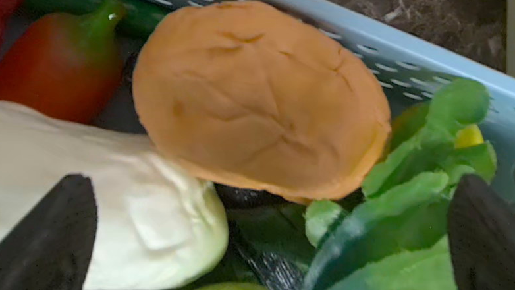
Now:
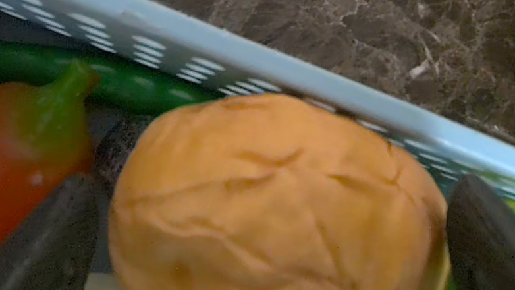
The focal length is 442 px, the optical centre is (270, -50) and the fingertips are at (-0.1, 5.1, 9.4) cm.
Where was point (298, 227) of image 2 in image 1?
[255, 80]
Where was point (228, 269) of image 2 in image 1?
[207, 104]
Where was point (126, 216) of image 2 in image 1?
[144, 72]
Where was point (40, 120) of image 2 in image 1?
[83, 37]
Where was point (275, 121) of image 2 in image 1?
[249, 16]
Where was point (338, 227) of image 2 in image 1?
[282, 85]
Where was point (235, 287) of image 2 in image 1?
[211, 116]
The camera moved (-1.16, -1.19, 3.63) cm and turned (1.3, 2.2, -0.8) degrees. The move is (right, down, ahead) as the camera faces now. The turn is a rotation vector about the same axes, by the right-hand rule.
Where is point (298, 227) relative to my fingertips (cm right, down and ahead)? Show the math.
Match in image 1: (255, 80)
Lens distortion: small
Corrected for the turn = (255, 80) rotated by (-1.3, -2.2, 0.8) degrees = (236, 91)
Parallax in y = 91 - 227 = -136 px
Pixels from centre = 91 - (-50) = 141 px
Depth = (focal length × move down - pixels from centre × move ahead) / parallax = (442 × (-1.19) - 141 × 3.63) / (-136) = (-525.98 - 511.83) / (-136) = -1037.81 / (-136) = 7.6 cm
Right of the camera ≈ 0.5 cm
Down from the camera ≈ 4.5 cm
From the fingertips = (right, down, depth) - fingertips = (0.5, 4.5, 7.6) - (-0.1, 5.1, 9.4) = (0.6, -0.6, -1.8) cm
Between the fingers? maybe
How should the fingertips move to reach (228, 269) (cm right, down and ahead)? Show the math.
Match in image 1: (207, 104)
Lens distortion: small
Corrected for the turn = (207, 104) rotated by (-1.3, -2.2, 0.8) degrees = (187, 115)
Parallax in y = 115 - 269 = -154 px
Pixels from centre = 115 - (-50) = 165 px
Depth = (focal length × move down - pixels from centre × move ahead) / parallax = (442 × (-1.19) - 165 × 3.63) / (-154) = (-525.98 - 598.95) / (-154) = -1124.93 / (-154) = 7.3 cm
Right of the camera ≈ -0.7 cm
Down from the camera ≈ 4.9 cm
From the fingertips = (right, down, depth) - fingertips = (-0.7, 4.9, 7.3) - (-0.1, 5.1, 9.4) = (-0.6, -0.2, -2.1) cm
Between the fingers? maybe
